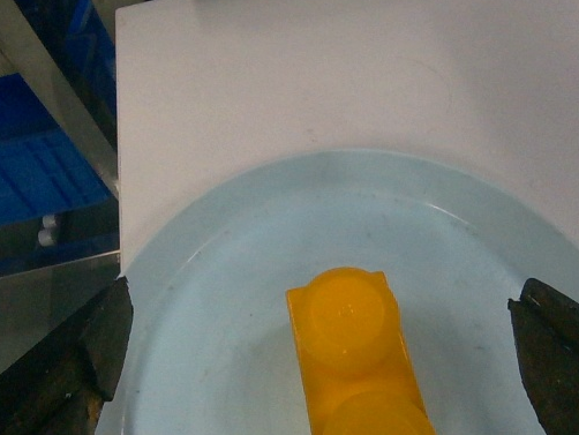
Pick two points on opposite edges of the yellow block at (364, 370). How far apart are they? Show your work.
Actual size ≈ 2.8 cm
Edge pixels: (302, 382), (409, 362)
Size in the image = √((409 − 302)² + (382 − 362)²) = 109 px
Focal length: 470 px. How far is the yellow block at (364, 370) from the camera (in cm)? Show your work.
Distance = focal length × actual size ÷ size in the image = 470 × 2.8 ÷ 109 = 12.1 cm
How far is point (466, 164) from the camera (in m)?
0.205
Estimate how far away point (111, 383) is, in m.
0.091
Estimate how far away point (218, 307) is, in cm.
17.9
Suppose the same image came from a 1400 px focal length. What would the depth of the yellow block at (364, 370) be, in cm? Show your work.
Distance = focal length × actual size ÷ size in the image = 1400 × 2.8 ÷ 109 = 36.0 cm
